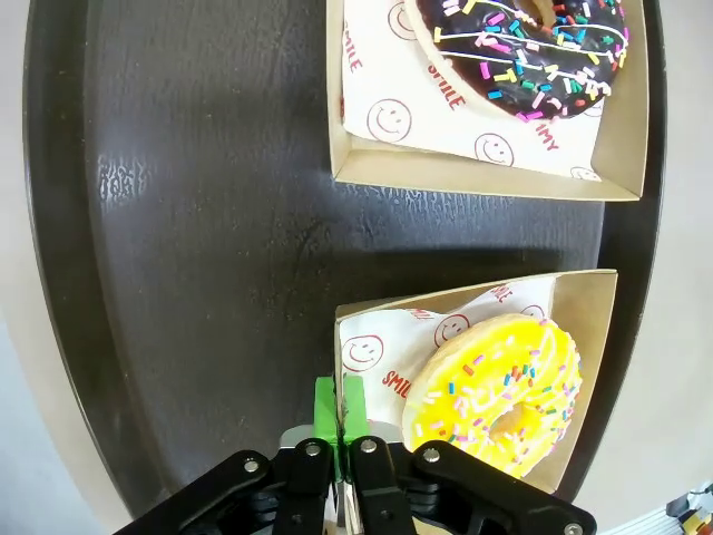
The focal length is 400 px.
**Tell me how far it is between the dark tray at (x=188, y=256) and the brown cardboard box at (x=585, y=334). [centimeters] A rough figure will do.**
19 cm

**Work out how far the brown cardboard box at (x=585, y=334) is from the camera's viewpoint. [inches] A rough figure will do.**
7 in

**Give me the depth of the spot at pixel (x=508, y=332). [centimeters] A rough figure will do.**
16 cm

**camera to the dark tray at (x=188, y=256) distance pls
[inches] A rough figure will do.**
7 in

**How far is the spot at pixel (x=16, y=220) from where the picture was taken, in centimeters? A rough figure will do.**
16 cm

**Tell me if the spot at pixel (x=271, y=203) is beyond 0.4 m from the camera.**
no

